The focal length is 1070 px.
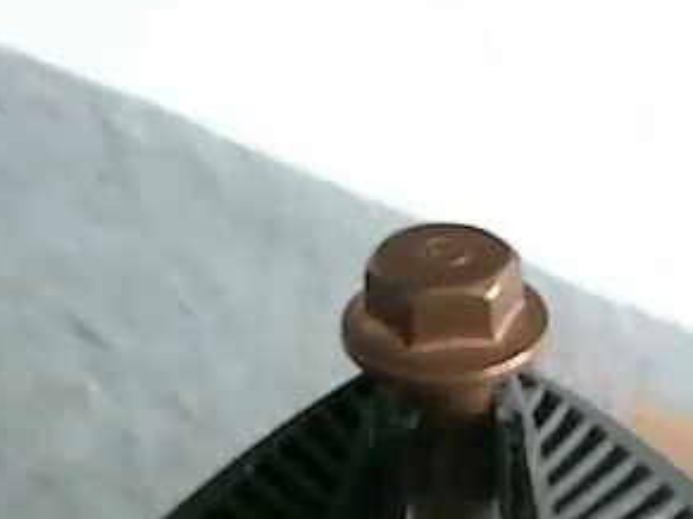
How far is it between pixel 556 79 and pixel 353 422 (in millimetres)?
434

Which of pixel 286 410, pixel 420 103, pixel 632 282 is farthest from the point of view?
pixel 632 282

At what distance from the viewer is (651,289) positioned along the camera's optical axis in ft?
2.085

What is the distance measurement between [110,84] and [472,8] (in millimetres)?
165

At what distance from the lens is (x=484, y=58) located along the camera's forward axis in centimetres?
51.3

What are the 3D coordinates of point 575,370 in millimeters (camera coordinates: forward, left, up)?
(520, -112, -55)

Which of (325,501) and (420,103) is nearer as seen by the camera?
(325,501)

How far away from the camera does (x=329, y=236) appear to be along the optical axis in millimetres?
483

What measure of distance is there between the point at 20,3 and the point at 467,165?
22.2 centimetres

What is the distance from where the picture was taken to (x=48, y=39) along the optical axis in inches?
18.06

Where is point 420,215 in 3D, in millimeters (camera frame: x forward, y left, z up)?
(559, -38, 23)

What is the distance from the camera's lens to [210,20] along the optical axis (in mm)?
470

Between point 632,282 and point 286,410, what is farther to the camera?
point 632,282

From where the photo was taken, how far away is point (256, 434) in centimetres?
34.4

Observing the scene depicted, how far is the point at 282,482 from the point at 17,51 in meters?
0.382

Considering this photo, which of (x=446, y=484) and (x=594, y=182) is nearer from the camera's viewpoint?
(x=446, y=484)

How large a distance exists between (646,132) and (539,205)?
2.77 inches

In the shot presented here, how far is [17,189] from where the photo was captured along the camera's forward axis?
379 millimetres

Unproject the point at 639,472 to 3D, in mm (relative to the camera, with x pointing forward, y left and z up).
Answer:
(106, -29, -22)

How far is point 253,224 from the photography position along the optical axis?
1.485 feet

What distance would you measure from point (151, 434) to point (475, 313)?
219mm

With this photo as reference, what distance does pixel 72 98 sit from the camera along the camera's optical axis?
0.450 meters

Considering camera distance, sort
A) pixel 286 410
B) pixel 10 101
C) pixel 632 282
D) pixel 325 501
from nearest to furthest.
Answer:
pixel 325 501
pixel 286 410
pixel 10 101
pixel 632 282
